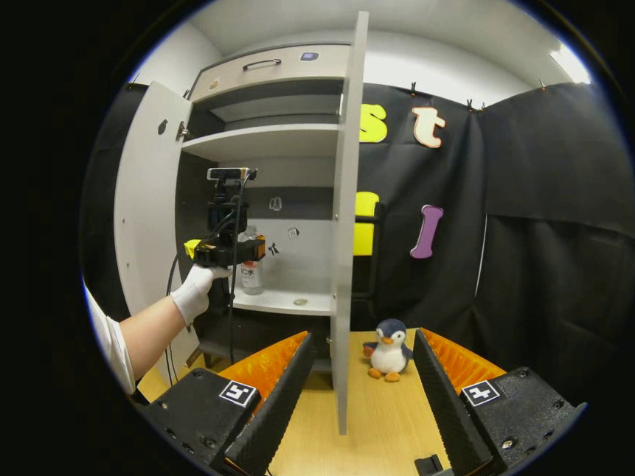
Need to know if the tabletop at pixel (380, 418) is further from the camera than the point at (504, 218).
Answer:
no
How far does the camera sit from the point at (360, 316)?
Answer:
996 millimetres
What's the range from the camera to the point at (402, 325)?
Answer:
569 millimetres
How far is the point at (297, 286) located from the point at (360, 316)?
Answer:
492 millimetres
How far are the tabletop at pixel (380, 418) and the point at (504, 218) from each other?
Answer:
1024 millimetres
The point at (413, 263) is less than 2000 millimetres from camera, true?
Answer:
yes
What's the camera's distance to the point at (297, 286)?
Answer:
669 millimetres
